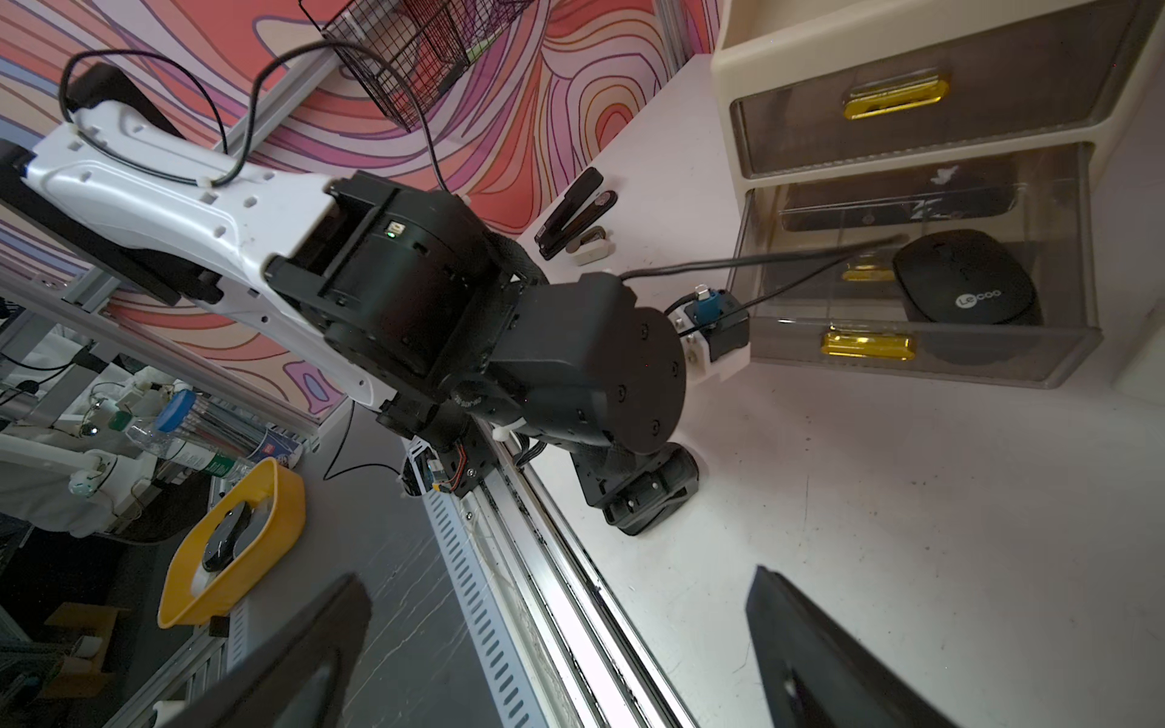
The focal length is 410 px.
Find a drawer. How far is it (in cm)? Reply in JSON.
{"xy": [1029, 77], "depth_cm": 22.0}
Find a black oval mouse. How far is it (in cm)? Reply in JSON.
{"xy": [965, 281], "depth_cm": 27.5}
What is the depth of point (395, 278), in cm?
17.5
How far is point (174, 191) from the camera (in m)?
0.200
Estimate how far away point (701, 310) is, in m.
0.269
